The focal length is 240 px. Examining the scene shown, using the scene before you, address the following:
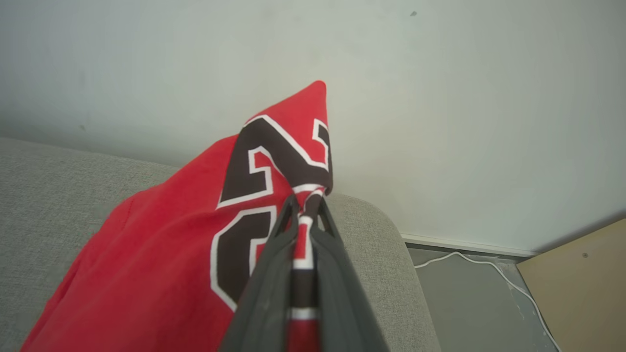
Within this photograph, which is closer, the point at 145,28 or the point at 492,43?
the point at 145,28

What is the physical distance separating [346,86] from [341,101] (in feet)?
0.10

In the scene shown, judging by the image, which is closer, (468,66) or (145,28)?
(145,28)

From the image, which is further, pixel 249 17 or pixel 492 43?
pixel 492 43

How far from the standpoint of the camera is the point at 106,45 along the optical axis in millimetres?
308

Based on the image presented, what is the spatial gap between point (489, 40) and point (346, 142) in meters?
0.26

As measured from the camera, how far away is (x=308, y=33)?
0.30 metres

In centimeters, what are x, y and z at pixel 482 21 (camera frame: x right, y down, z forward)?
(22.8, -20.3, 30.8)

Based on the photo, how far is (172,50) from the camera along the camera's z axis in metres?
0.31

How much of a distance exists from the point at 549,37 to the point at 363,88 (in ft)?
0.91

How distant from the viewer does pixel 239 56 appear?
315 mm

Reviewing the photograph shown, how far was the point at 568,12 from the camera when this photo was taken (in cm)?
30.4

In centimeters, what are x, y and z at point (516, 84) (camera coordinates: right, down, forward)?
(33.9, -14.8, 38.4)

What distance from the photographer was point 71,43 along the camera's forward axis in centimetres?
30.2

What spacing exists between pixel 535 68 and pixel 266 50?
16.47 inches

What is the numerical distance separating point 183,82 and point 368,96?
0.916 ft

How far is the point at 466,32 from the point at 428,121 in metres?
0.15

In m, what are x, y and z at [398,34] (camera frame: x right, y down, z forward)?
(0.114, -0.184, 0.313)

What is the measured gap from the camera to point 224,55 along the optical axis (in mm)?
314

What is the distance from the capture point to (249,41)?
305 mm

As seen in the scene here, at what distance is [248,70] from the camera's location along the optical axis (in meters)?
0.33
